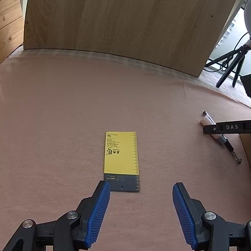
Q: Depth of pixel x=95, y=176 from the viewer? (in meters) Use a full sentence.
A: The z-distance from the camera to pixel x=95, y=176 is 0.201 meters.
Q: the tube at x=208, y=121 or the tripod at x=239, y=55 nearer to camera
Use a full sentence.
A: Of the tube at x=208, y=121 and the tripod at x=239, y=55, the one in front from the camera's view is the tube.
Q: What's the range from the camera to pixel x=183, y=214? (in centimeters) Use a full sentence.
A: From the lens, pixel x=183, y=214 is about 7.6 centimeters away.
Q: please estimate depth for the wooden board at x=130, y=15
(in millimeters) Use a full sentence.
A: From where the picture was taken, the wooden board at x=130, y=15 is about 331 millimeters away.
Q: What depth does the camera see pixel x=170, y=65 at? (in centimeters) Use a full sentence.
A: Pixel x=170, y=65 has a depth from the camera of 43.0 centimeters.
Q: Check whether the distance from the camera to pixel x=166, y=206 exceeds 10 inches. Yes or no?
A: no
